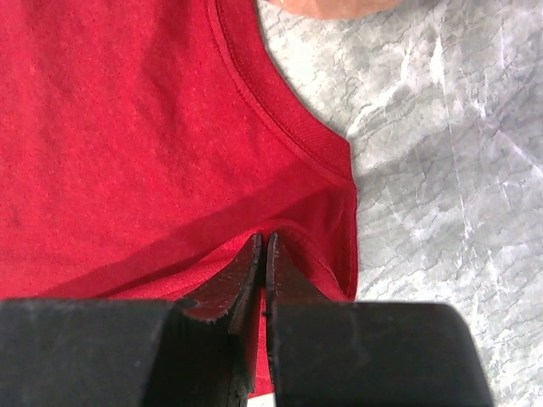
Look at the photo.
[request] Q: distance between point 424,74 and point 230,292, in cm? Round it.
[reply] 15
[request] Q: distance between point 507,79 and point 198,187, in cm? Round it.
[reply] 18
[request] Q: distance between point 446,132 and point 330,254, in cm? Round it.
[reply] 9
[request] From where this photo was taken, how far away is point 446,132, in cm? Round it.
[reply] 18
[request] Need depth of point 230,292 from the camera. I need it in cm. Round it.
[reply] 8
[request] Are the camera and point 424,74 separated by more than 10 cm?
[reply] yes
